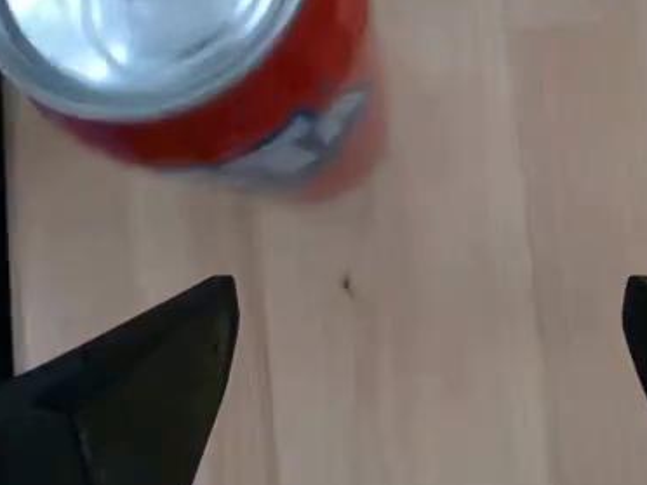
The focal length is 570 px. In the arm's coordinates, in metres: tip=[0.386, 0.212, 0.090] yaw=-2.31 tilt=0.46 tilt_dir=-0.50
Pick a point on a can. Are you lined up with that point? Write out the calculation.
Can: pixel (176, 40)
Where the gripper would land: (445, 289)
Offset right in the picture ≈ -0.036 m
Offset up in the picture ≈ 0.041 m
Picture right, in the arm's axes = (cos(yaw), sin(yaw)) = (cos(-2.31), sin(-2.31)) = (-0.674, -0.739)
Picture up, in the arm's axes = (-sin(yaw), cos(yaw)) = (0.739, -0.674)
Move = offset right × picture right + offset up × picture up = -0.036 × (-0.674, -0.739) + 0.041 × (0.739, -0.674) = (0.055, -0.001) m
New position = tip + move = (0.386, 0.212) + (0.055, -0.001) = (0.441, 0.211) m
Length of the move = √(0.055² + (-0.001)²) = 0.055 m
Lined up (within 0.02 m)? 0.055 ≥ 0.02, so no
